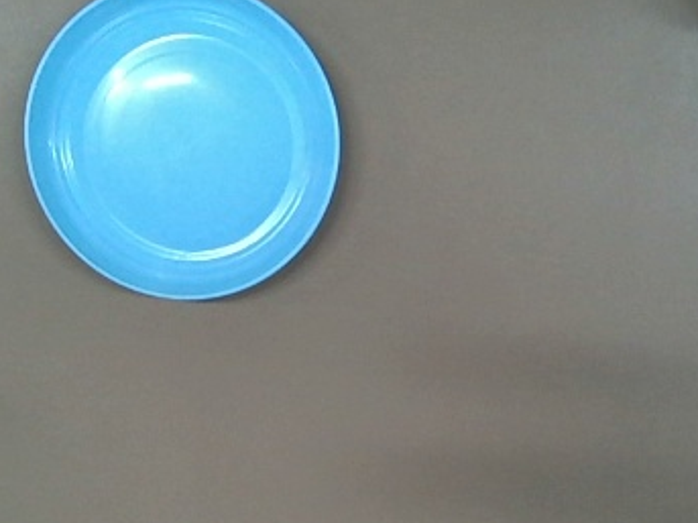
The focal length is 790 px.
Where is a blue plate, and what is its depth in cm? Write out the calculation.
Pixel: (182, 139)
Opposite edges: (25, 139), (340, 139)
Apparent size = 340 - 25 = 315 px
Real size ≈ 20.0 cm
Distance from the camera = focal length * real size / apparent size = 790 * 20.0 / 315 = 50.2 cm
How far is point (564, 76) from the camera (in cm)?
51.3
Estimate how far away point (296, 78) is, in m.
0.499
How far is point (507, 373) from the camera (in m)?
0.558
